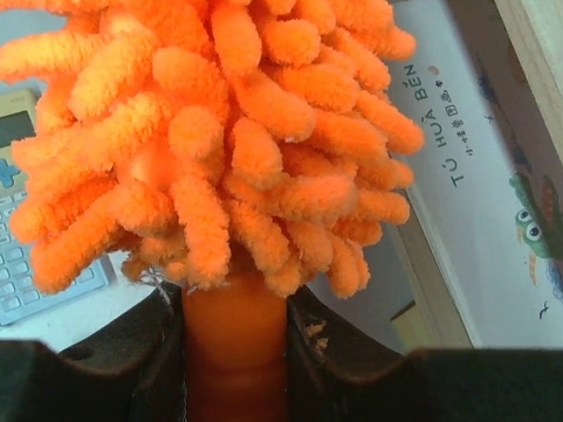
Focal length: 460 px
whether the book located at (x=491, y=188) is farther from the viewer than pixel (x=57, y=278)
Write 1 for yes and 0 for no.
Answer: 1
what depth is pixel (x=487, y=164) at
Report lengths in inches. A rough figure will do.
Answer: Approximately 12 inches
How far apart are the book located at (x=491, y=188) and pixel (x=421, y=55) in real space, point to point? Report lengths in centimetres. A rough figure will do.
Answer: Approximately 10 centimetres
